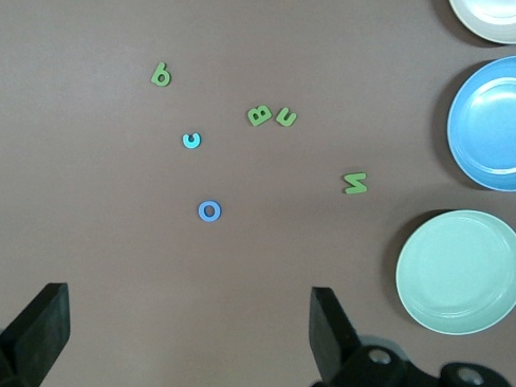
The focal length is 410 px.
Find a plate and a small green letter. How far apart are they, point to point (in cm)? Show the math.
Plate: pixel (462, 263), depth ~ 63.3 cm
Small green letter: pixel (162, 76), depth ~ 61.1 cm
Offset in the image plane ~ 54.6 cm
Depth offset = 63.3 - 61.1 = 2.2 cm
Straight-line distance = sqrt(offset in the image plane**2 + depth offset**2) = sqrt(54.6**2 + 2.2**2) = 54.6 cm
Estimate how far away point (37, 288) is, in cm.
64.9
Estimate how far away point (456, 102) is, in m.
0.59
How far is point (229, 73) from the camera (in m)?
0.61
